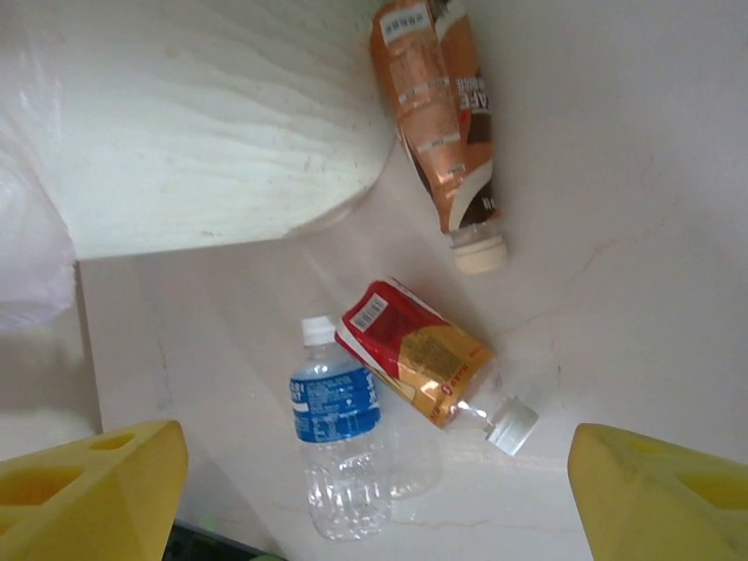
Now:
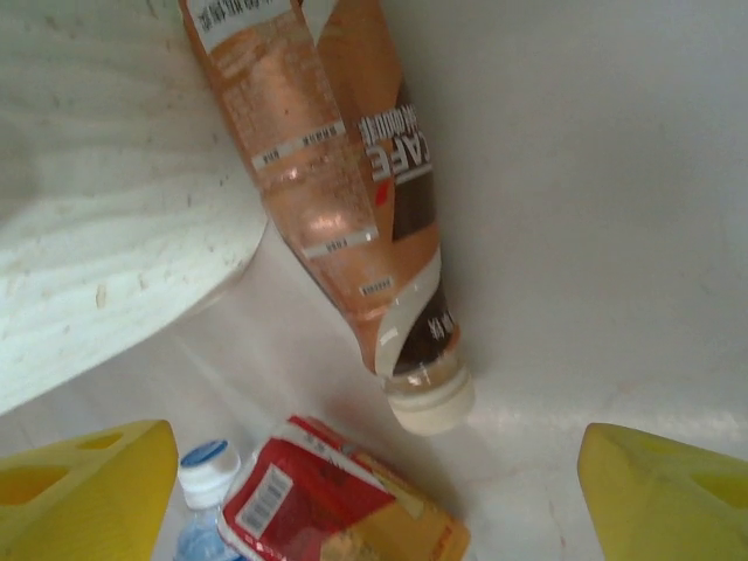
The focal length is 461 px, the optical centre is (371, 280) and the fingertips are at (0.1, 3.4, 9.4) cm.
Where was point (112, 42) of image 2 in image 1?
[341, 37]
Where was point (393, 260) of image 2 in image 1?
[466, 155]
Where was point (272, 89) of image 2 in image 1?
[416, 61]
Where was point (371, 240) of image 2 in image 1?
[455, 140]
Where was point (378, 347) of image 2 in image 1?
[451, 212]
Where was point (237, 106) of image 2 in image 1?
[396, 70]
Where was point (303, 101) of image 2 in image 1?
[430, 67]
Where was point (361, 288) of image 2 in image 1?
[447, 170]
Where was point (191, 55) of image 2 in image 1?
[368, 52]
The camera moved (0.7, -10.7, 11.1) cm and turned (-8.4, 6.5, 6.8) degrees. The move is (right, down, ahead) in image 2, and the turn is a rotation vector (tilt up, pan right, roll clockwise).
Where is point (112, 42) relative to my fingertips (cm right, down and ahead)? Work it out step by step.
Match in image 1: (341, 37)
Lens distortion: small
Corrected for the turn = (341, 37) rotated by (8.4, -6.5, -6.8) degrees = (246, -54)
Shift in x = 246 - 112 = 134 px
Pixels from centre = 246 - 371 = -125 px
Depth = (focal length * move right - pixels from centre * move ahead) / shift = (461 * 0.7 - (-125) * 11.1) / 134 = (322.7 - (-1387.5)) / 134 = 1710.2 / 134 = 12.8 cm
Right of the camera = (x - centre x) * depth / focal length = (112 - 371) * 12.8 / 461 = -7.2 cm
Down from the camera = (y - centre y) * depth / focal length = (42 - 280) * 12.8 / 461 = -6.6 cm
From the fingertips = (right, down, depth) - fingertips = (-7.2, -6.6, 12.8) - (0.1, 3.4, 9.4) = (-7.3, -10.0, 3.4) cm
Between the fingers? no
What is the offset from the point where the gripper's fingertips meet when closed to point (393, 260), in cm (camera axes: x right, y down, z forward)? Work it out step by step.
Match in image 1: (466, 155)
Lens distortion: small
Corrected for the turn = (466, 155) rotated by (8.4, -6.5, -6.8) degrees = (396, 74)
Shift in y = 74 - 260 = -186 px
Pixels from centre = 74 - 280 = -206 px
Depth = (focal length * move down - pixels from centre * move ahead) / shift = (461 * (-10.7) - (-206) * 11.1) / (-186) = (-4932.7 - (-2286.6)) / (-186) = -2646.1 / (-186) = 14.2 cm
Right of the camera = (x - centre x) * depth / focal length = (393 - 371) * 14.2 / 461 = 0.7 cm
Down from the camera = (y - centre y) * depth / focal length = (260 - 280) * 14.2 / 461 = -0.6 cm
From the fingertips = (right, down, depth) - fingertips = (0.7, -0.6, 14.2) - (0.1, 3.4, 9.4) = (0.6, -4.0, 4.8) cm
Between the fingers? no
